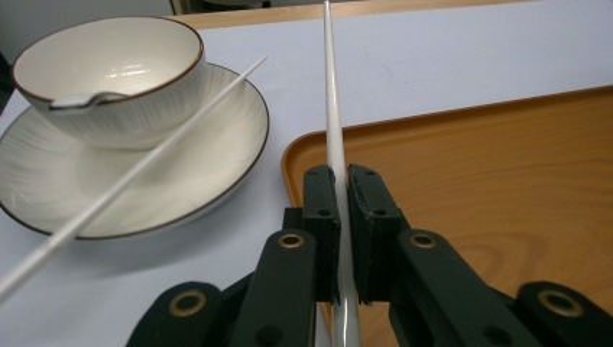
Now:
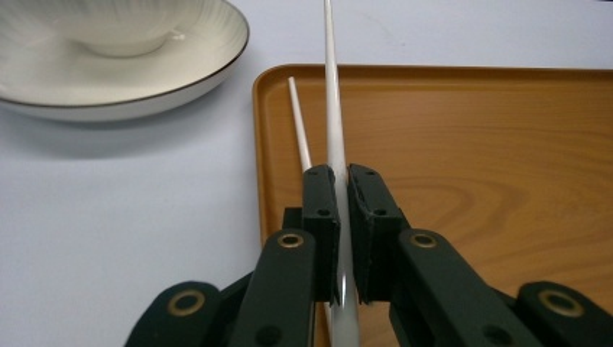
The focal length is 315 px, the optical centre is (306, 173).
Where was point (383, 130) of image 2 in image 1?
[408, 191]
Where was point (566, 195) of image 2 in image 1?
[583, 236]
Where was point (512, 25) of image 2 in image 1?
[502, 41]
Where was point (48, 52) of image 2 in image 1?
[77, 154]
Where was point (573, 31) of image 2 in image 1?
[559, 39]
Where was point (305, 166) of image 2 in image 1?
hidden
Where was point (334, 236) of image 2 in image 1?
on the gripper
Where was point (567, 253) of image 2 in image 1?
[595, 301]
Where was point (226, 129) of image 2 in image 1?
[263, 213]
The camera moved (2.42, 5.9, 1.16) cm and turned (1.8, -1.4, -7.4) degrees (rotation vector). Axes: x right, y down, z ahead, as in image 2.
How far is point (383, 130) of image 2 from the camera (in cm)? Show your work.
Same point in image 1: (408, 191)
Lens distortion: small
Corrected for the turn = (408, 191) rotated by (-1.8, 1.4, 7.4) degrees = (413, 215)
Shift in y = 215 - 130 = 85 px
Pixels from centre = 215 - 173 = 42 px
Depth = (focal length * move down - pixels from centre * move ahead) / shift = (315 * 5.9 - 42 * 1.16) / 85 = (1858.5 - 48.72) / 85 = 1809.78 / 85 = 21.3 cm
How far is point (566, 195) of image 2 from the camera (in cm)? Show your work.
Same point in image 1: (583, 236)
Lens distortion: small
Corrected for the turn = (583, 236) rotated by (-1.8, 1.4, 7.4) degrees = (588, 285)
Shift in y = 285 - 195 = 90 px
Pixels from centre = 285 - 173 = 112 px
Depth = (focal length * move down - pixels from centre * move ahead) / shift = (315 * 5.9 - 112 * 1.16) / 90 = (1858.5 - 129.92) / 90 = 1728.58 / 90 = 19.2 cm
